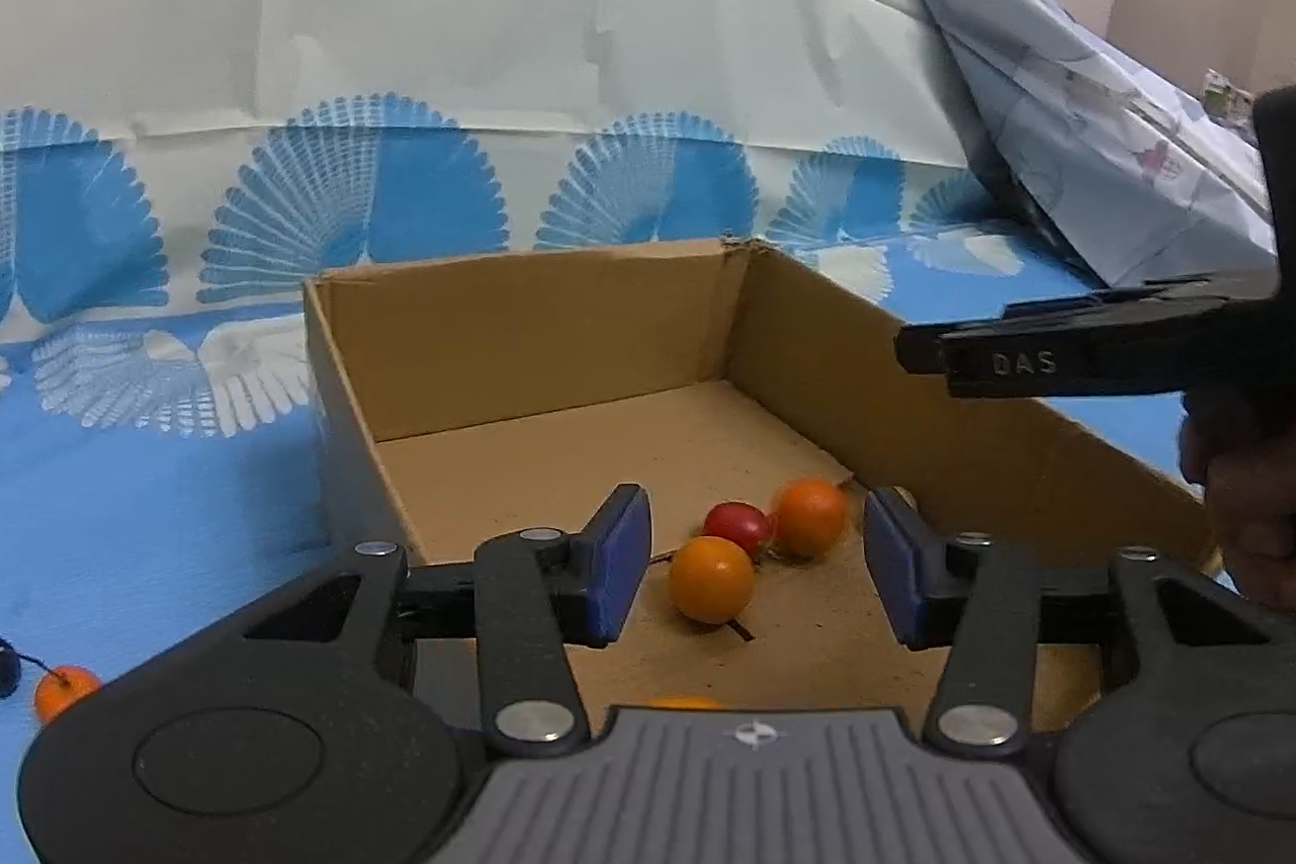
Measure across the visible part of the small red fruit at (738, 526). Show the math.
Real span: about 3.2 cm
Edges: (708, 511), (768, 541)
Span in the image = sqrt((768 - 708)^2 + (541 - 511)^2) = 67 px
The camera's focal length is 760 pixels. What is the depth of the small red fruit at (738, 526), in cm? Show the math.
Depth = focal length * real span / span in the image = 760 * 3.2 / 67 = 36.3 cm
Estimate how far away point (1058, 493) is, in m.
0.337
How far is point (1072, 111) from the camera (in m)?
0.964
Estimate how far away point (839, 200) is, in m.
0.928
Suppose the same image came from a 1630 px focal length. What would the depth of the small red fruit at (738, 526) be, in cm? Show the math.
Depth = focal length * real span / span in the image = 1630 * 3.2 / 67 = 77.9 cm
